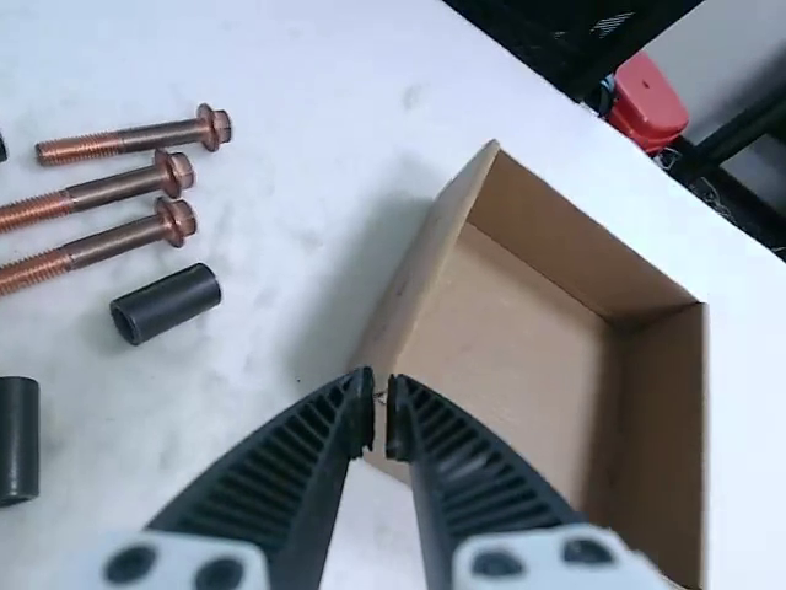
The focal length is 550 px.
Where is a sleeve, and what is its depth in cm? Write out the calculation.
Location: (167, 302)
Endpoints: (156, 281), (177, 324)
Size in pixels = √((177 − 156)² + (324 − 281)²) = 48 px
Actual size ≈ 1.9 cm
Depth = focal length × actual size ÷ size in pixels = 550 × 1.9 ÷ 48 = 21.8 cm
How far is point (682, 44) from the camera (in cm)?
188.3
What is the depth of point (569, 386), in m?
0.359
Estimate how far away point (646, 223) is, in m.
0.480
